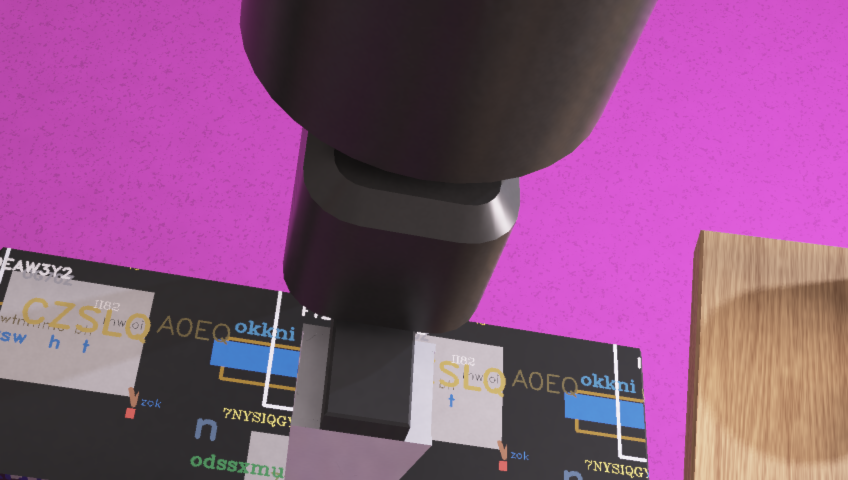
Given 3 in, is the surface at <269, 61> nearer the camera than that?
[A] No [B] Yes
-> A
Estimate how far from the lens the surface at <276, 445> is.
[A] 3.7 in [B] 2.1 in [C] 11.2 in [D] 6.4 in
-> C
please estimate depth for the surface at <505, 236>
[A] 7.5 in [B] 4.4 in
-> A
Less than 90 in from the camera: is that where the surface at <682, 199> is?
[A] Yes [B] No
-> A
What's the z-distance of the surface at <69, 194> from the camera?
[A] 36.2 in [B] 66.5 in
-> B
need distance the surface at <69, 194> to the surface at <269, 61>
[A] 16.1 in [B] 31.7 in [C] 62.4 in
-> C
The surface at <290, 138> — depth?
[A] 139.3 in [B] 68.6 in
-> B
